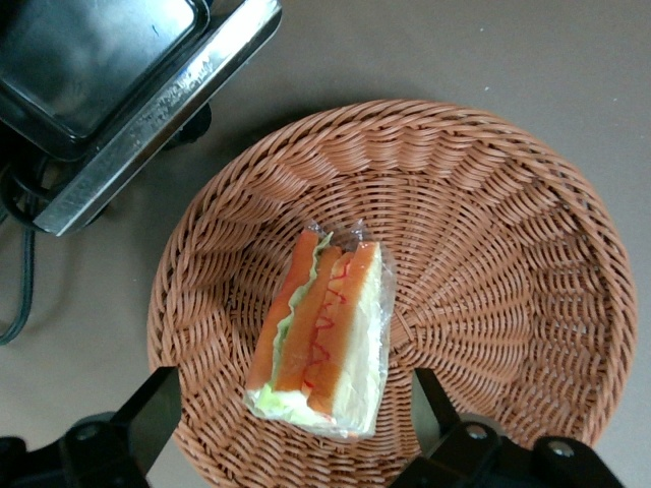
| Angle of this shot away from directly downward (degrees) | 11 |
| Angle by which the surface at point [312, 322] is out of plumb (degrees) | 19 |
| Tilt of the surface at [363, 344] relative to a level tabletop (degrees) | 67 |
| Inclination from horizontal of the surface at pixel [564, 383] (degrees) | 62 |
